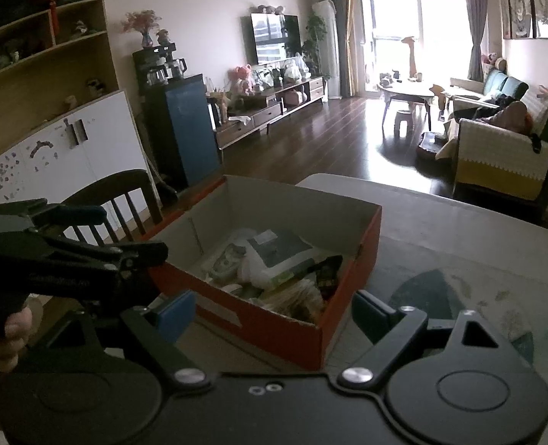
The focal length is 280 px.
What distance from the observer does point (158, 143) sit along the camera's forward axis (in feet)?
7.284

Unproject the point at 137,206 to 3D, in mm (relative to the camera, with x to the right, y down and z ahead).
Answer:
(-1017, -124, 1944)

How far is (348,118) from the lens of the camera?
3.470 m

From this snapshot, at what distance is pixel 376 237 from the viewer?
14.94 inches

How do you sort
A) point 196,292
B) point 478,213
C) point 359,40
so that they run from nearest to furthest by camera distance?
1. point 196,292
2. point 478,213
3. point 359,40

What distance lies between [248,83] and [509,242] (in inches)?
122.10

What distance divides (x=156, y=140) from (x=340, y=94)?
3463mm

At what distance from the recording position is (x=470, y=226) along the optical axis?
46.2cm

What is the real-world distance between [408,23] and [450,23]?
2.312ft

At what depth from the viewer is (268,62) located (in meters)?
3.272

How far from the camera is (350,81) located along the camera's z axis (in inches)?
167.49

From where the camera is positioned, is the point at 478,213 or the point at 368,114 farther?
the point at 368,114

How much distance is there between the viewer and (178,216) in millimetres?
420

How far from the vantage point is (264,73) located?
10.412 ft

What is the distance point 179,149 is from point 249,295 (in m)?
2.003

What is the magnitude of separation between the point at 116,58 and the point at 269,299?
2.347m

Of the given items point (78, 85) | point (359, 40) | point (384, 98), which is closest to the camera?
point (78, 85)

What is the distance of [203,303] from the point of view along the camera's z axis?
0.332m

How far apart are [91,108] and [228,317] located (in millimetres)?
1775

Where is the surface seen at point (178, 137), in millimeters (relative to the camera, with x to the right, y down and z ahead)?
(-753, -670, 2090)

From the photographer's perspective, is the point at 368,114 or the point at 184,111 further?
the point at 368,114

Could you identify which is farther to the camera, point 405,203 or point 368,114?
point 368,114

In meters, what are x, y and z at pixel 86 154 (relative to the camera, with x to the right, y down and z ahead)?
(-1.193, -0.442, 1.497)
